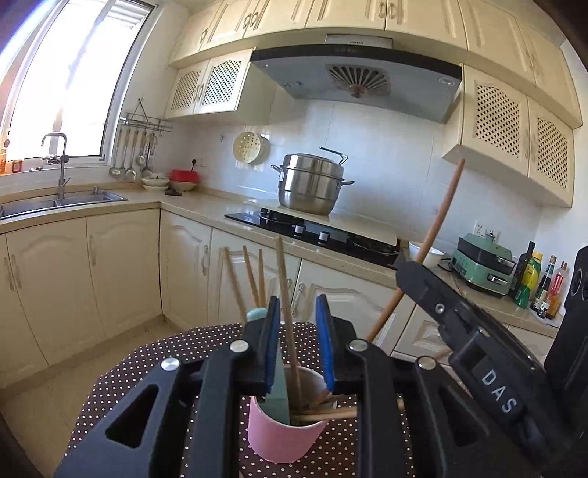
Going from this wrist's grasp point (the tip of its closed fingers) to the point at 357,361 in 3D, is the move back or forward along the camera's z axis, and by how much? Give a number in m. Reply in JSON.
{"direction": "back", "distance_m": 0.058}

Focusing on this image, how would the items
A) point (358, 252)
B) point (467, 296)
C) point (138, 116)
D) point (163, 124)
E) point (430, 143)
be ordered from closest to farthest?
1. point (467, 296)
2. point (358, 252)
3. point (430, 143)
4. point (138, 116)
5. point (163, 124)

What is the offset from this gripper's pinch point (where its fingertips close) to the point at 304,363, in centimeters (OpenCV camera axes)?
(1.4, 16.8, 22.5)

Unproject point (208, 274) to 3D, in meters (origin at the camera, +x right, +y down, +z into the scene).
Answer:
(-0.393, 0.125, 0.957)

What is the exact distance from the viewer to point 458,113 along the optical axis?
645mm

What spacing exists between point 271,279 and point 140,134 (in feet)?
4.634

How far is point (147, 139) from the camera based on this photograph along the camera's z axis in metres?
1.249

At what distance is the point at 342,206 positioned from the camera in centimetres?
124.1

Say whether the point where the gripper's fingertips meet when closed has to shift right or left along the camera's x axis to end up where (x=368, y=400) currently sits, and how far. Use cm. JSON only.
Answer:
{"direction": "right", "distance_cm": 2.1}

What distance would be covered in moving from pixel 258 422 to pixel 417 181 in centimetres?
122.7

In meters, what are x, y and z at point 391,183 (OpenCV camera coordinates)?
(0.512, -0.339, 1.107)

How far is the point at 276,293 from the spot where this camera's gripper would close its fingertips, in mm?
710

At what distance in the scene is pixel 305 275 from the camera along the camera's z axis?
759 millimetres

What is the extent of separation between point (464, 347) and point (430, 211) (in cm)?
120.0

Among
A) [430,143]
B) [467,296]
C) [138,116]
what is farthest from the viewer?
[138,116]

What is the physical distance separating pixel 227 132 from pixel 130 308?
1342 millimetres

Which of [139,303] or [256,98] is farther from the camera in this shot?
[256,98]

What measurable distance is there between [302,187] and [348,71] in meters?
0.606

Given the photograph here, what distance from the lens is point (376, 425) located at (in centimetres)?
4.3

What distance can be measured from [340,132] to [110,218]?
127.9cm

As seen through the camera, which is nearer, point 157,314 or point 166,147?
point 157,314

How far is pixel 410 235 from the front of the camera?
43.90 inches

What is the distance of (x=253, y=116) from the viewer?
1187 mm

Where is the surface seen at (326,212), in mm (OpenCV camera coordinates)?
(135, -151, 1004)

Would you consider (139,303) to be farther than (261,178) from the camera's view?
No

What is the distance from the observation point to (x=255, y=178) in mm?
1442

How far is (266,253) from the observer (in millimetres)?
806
